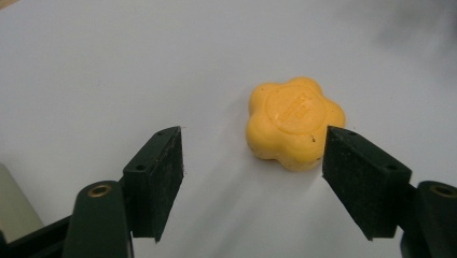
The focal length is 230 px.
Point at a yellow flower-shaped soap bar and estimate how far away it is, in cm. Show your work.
Location: (292, 113)
Opposite edges: (263, 158), (316, 82)
Size in pixels = sqrt((316 - 263)^2 + (158 - 82)^2) = 93 px
Actual size ≈ 6.3 cm
Depth = focal length * actual size / size in pixels = 230 * 6.3 / 93 = 15.6 cm
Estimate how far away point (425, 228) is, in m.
0.06
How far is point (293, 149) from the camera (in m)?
0.14
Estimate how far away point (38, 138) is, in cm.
18.9
